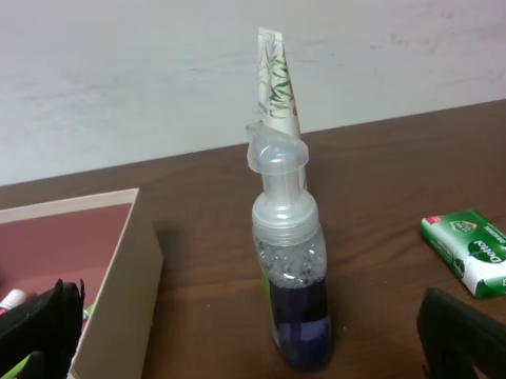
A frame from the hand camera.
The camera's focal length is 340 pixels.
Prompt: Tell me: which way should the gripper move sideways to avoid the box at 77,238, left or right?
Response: Right

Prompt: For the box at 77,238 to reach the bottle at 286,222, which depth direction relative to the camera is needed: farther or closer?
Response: Closer

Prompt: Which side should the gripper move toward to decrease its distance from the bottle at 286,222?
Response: Right

